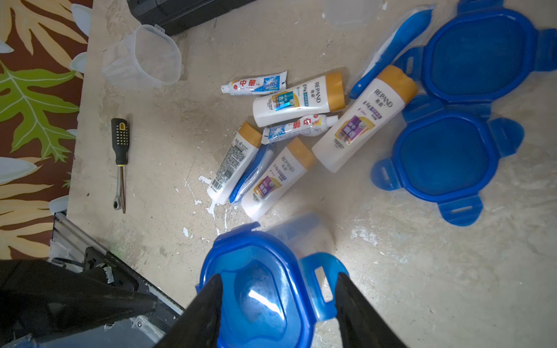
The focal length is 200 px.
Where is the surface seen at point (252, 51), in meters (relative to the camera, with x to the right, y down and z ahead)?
(-0.037, -0.174, 0.301)

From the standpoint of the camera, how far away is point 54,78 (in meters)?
0.512

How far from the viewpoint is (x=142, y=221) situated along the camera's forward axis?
40.8 centimetres

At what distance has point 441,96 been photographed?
0.199m

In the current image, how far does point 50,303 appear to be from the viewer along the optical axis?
12.0 cm

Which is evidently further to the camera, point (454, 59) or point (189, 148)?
point (189, 148)

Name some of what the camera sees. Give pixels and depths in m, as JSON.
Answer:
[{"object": "screwdriver", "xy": [120, 141], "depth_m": 0.408}]

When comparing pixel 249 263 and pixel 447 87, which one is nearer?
pixel 249 263

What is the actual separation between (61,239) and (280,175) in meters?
0.703

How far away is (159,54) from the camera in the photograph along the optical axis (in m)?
0.325

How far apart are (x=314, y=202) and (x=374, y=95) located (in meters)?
0.135

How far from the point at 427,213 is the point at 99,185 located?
0.653 metres

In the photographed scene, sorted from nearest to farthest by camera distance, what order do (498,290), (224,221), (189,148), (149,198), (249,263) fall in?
(249,263), (498,290), (224,221), (189,148), (149,198)

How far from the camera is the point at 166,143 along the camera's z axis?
37.8 cm

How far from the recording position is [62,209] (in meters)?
0.579

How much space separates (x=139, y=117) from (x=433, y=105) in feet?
1.647

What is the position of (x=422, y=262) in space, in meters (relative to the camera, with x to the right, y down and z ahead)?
(0.156, 0.090, 0.210)

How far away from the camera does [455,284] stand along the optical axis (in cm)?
19.9
